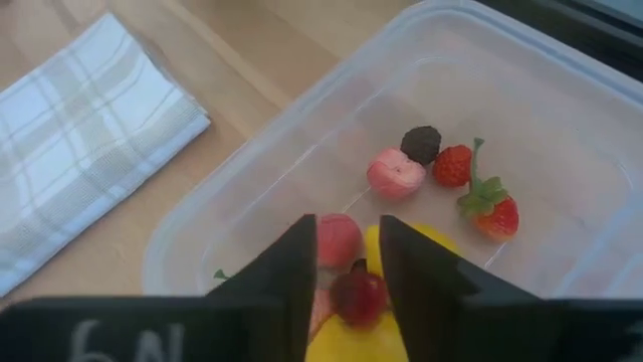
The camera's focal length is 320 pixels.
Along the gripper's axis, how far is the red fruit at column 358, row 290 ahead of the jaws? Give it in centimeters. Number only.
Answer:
1.9
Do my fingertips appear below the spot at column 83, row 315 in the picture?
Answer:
no
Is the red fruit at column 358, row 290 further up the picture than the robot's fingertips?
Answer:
no
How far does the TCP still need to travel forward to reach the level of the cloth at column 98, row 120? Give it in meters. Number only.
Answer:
0.142
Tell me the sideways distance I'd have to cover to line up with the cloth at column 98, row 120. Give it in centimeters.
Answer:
left 17.6
